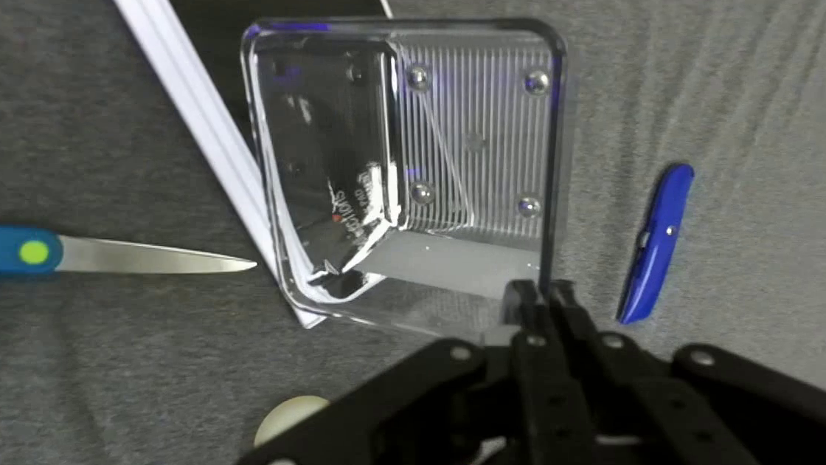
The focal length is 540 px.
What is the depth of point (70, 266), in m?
0.257
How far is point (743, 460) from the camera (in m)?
0.081
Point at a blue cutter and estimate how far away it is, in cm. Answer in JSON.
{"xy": [660, 246], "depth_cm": 44.5}
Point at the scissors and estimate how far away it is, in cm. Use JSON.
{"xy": [117, 255], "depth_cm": 26.7}
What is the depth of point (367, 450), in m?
0.090
